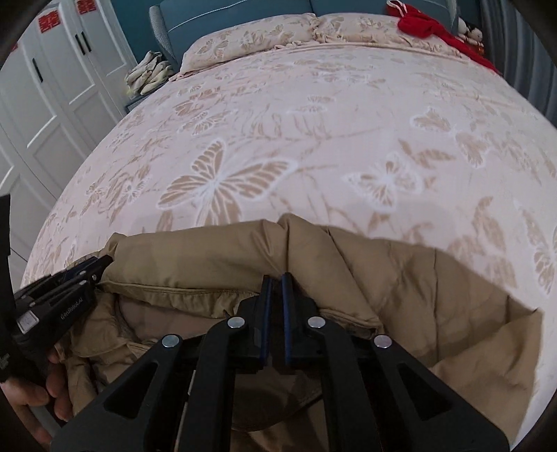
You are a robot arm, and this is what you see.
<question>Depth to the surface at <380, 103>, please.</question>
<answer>9.6 in</answer>
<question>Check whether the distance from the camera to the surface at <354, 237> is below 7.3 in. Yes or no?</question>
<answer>yes</answer>
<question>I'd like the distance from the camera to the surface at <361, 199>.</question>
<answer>6.3 in</answer>
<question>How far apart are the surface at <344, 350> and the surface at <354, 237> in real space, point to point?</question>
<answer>2.8 in</answer>
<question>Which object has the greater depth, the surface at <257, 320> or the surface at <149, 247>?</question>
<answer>the surface at <149, 247></answer>
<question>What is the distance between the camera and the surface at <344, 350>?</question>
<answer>2.4 in</answer>
